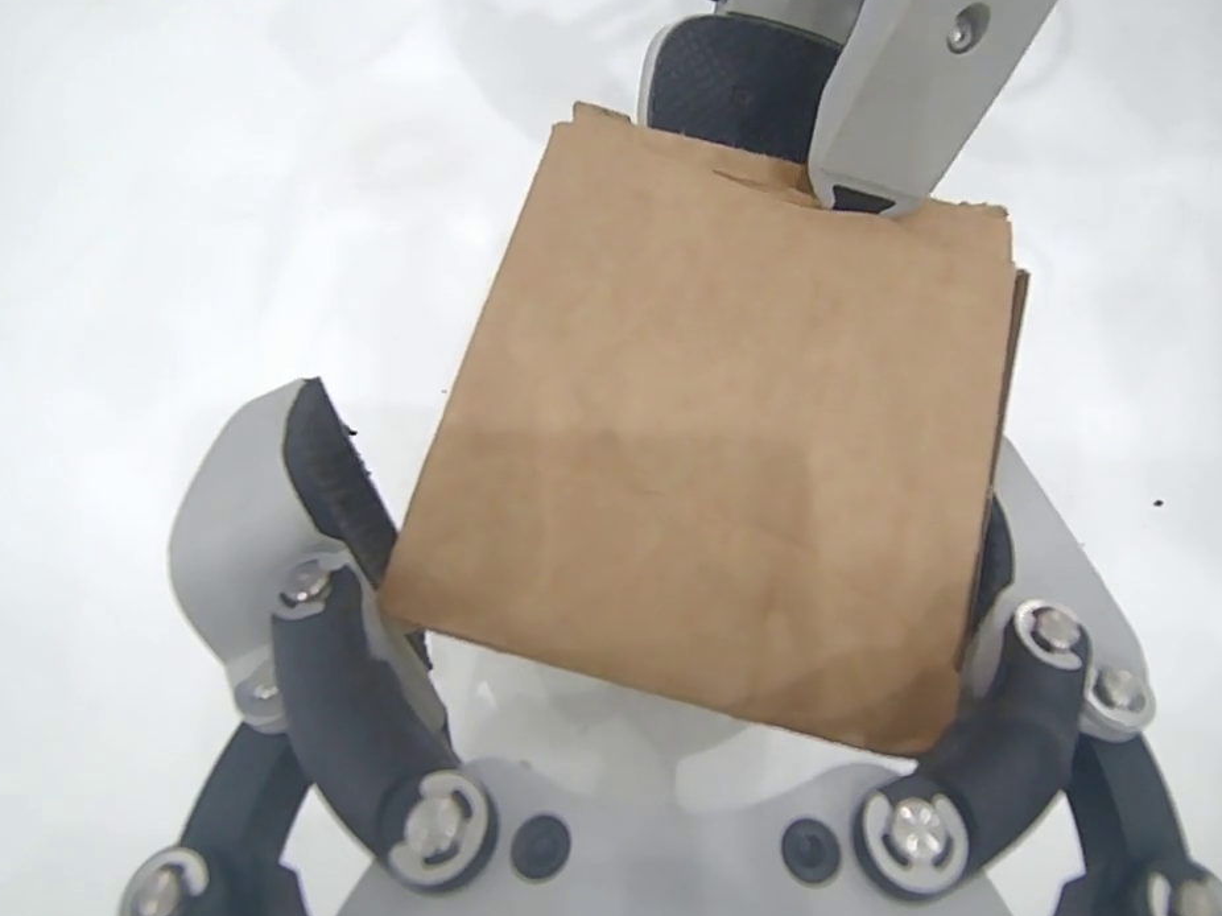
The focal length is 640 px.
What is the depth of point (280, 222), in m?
0.182
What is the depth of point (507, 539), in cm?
8.4
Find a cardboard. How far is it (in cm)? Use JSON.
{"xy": [709, 467], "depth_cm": 8.9}
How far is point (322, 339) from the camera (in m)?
0.173
